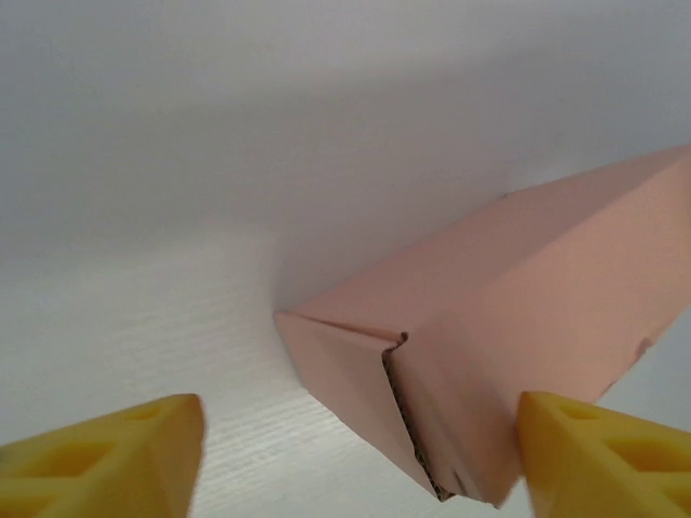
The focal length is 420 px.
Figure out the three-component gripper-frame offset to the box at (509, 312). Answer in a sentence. Go 3.7 centimeters to the right, 1.7 centimeters up and 1.6 centimeters forward.
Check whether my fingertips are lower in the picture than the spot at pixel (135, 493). No.
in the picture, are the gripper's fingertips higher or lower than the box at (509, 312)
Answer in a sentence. The gripper's fingertips are lower in the picture.
